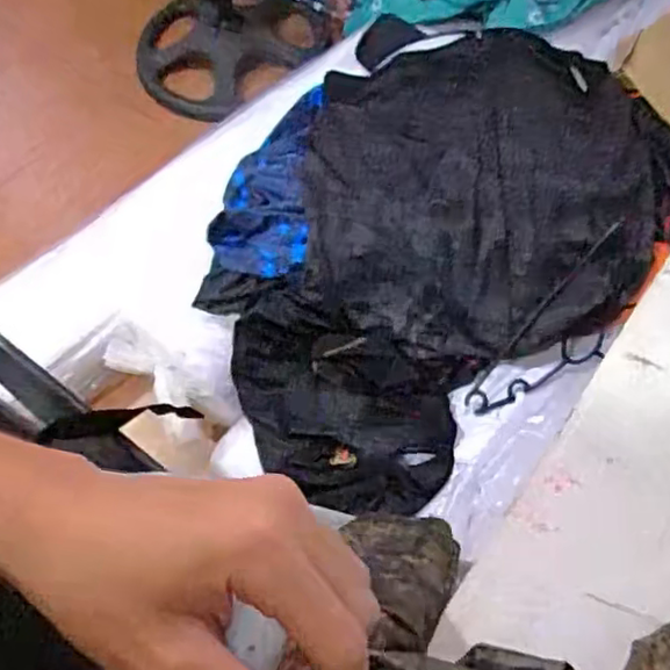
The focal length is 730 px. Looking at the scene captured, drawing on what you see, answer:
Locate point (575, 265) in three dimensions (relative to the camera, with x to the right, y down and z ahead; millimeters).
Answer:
(375, -109, 1128)

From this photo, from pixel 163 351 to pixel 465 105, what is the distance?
25.91 inches

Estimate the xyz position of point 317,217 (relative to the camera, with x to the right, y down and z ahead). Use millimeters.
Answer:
(-29, -198, 1224)

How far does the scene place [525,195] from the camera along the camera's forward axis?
1.14 meters

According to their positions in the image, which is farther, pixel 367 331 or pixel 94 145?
pixel 94 145

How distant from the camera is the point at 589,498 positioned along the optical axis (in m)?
0.38

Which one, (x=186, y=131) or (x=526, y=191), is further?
(x=186, y=131)

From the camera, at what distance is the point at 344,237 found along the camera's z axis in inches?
47.46

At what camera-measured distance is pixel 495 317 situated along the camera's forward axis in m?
1.15

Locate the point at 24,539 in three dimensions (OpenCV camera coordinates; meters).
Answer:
(-0.101, 0.066, 0.240)

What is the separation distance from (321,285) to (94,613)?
97.9 cm

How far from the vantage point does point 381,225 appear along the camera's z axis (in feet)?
3.92

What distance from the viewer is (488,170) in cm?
117.4

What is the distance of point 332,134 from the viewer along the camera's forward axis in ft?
4.25

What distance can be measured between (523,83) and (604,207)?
0.26 m

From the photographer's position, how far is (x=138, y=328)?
4.116 feet

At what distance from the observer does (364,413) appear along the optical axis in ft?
3.70

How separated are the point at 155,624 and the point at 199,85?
1666 millimetres

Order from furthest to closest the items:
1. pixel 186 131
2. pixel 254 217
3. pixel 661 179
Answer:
pixel 186 131 → pixel 254 217 → pixel 661 179

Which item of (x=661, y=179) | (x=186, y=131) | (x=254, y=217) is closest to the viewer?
(x=661, y=179)

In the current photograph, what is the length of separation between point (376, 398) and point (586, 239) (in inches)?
16.15

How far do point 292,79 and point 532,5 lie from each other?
0.51 m
